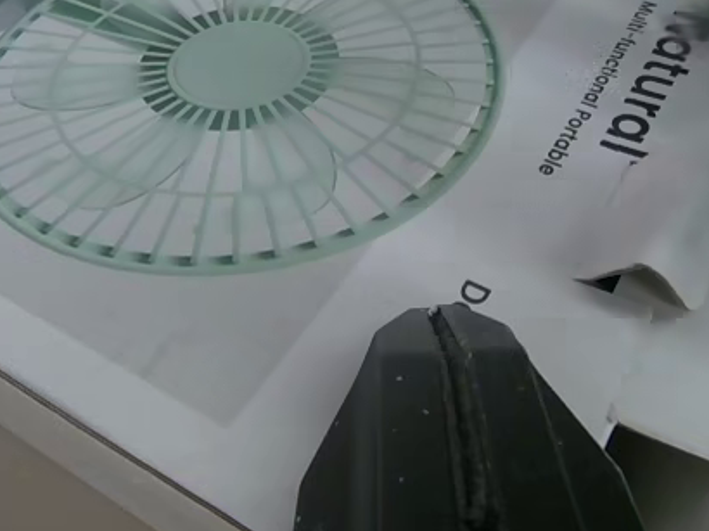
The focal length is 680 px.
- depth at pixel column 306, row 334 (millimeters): 97
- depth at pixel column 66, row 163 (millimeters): 124
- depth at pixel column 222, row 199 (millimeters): 115
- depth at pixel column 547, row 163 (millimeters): 117
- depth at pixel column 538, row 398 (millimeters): 74
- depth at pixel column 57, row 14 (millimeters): 156
